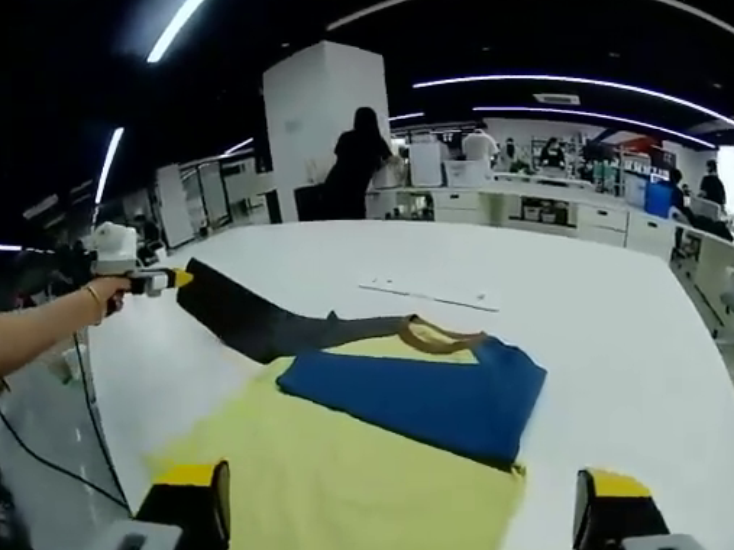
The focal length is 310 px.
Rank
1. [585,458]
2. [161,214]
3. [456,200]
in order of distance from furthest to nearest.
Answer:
[161,214] > [456,200] > [585,458]

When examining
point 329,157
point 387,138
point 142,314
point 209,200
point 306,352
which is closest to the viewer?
point 306,352

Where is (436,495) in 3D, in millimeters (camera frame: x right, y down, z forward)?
(55, 182, 201)

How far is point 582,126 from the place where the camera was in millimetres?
4610

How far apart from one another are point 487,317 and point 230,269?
83.9cm

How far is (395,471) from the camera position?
233 mm

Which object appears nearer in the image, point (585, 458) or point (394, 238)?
point (585, 458)

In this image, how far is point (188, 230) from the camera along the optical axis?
18.608ft

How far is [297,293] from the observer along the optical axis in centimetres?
67.1

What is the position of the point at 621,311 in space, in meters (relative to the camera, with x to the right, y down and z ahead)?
(0.465, 0.046, 0.416)

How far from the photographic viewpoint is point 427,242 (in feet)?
2.99

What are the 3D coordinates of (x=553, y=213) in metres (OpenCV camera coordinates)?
(2.840, -1.077, 4.070)

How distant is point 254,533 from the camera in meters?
0.18

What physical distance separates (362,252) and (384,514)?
75.1 centimetres

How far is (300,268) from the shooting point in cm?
83.8

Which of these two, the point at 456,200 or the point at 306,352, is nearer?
the point at 306,352

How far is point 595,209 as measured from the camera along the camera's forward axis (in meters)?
1.70

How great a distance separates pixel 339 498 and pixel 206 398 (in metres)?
0.26

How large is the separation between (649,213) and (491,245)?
188.9 cm

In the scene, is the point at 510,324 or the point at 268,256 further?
the point at 268,256

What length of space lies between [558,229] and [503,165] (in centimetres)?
171.3

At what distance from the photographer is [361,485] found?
223 millimetres

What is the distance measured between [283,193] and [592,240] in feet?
9.90
